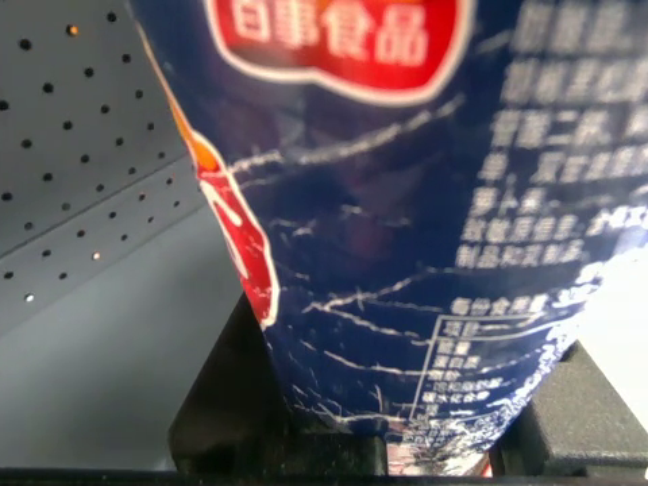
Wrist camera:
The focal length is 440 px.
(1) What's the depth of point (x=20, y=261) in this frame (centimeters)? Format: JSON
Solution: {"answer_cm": 29.7}
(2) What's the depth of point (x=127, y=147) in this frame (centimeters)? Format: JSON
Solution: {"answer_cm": 31.6}
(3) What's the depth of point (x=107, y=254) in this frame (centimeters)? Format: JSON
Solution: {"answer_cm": 34.5}
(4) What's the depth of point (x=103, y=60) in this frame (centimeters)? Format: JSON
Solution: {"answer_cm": 27.5}
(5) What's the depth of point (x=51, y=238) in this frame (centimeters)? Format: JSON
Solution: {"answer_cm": 30.5}
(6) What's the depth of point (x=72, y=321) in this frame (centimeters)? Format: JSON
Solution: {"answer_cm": 32.4}
